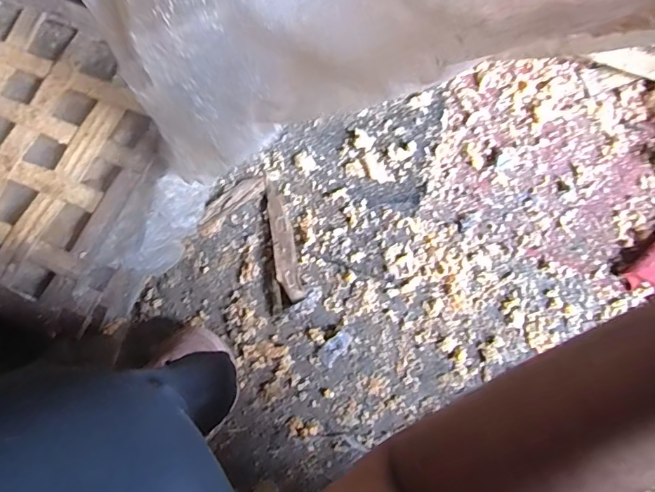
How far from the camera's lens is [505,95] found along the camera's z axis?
631 mm

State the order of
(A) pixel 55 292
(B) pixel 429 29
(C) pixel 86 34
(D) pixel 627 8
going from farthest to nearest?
(C) pixel 86 34 → (A) pixel 55 292 → (B) pixel 429 29 → (D) pixel 627 8

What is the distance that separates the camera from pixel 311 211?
0.61 m

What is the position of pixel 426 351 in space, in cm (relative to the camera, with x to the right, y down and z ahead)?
(12.4, 13.2, 58.3)

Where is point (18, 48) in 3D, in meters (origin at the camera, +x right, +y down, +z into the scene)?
(-0.362, -0.232, 0.548)

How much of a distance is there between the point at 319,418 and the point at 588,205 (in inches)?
17.36

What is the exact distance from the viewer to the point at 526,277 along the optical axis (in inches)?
23.59

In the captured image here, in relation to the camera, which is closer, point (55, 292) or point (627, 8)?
point (627, 8)

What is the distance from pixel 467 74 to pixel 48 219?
1.791 ft

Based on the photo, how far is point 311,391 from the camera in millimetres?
572

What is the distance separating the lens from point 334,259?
1.958 ft

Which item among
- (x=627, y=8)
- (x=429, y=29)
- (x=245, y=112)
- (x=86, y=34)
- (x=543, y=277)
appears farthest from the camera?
(x=543, y=277)

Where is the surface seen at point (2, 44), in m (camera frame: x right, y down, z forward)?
(-0.382, -0.236, 0.550)

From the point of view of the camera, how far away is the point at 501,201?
60.6cm

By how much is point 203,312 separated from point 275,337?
0.323ft

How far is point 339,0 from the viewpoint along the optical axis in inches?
9.19

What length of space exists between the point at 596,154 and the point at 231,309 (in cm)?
52.3

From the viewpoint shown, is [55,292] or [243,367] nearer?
[55,292]

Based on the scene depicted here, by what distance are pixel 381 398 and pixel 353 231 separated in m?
0.21

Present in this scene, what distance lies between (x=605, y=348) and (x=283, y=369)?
425 mm

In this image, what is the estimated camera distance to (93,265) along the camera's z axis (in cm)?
49.0

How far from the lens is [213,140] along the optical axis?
41.3 centimetres

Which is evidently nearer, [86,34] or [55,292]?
[55,292]
